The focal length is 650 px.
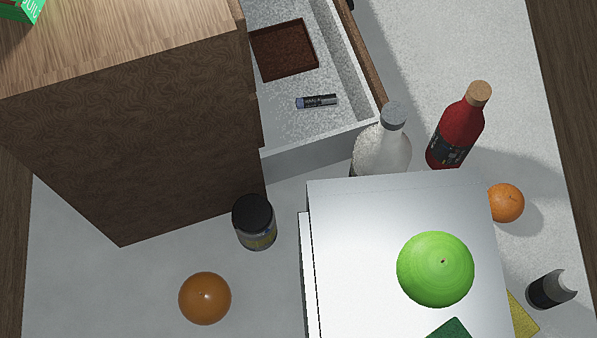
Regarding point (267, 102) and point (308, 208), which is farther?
point (267, 102)

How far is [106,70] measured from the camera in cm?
55.4

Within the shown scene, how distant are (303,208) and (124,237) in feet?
0.892

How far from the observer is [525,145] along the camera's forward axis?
104.9 cm

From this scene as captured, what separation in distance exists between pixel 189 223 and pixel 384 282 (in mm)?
458

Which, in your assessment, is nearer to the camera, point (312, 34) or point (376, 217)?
point (376, 217)

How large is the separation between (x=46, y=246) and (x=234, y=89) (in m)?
0.510

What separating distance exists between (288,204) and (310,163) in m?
0.077

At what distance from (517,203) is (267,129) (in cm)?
40.0

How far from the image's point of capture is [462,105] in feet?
2.817

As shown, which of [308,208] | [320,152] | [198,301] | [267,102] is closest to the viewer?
[308,208]

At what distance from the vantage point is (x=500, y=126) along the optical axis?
1061 mm

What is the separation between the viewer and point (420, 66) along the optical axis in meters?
1.100

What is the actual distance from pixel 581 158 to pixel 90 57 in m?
1.565

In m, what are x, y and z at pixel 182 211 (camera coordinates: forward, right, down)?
(0.940, -0.167, 0.061)

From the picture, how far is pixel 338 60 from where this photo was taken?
41.02 inches

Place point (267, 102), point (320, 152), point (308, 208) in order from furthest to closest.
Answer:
point (267, 102) > point (320, 152) > point (308, 208)

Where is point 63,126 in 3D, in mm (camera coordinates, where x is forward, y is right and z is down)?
(613, -222, -40)

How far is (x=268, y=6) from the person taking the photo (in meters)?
1.127

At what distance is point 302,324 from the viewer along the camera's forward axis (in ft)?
3.134

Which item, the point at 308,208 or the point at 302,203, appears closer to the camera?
the point at 308,208

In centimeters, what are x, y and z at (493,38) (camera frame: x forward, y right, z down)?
(111.8, 33.5, -22.4)

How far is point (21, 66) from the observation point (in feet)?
1.809
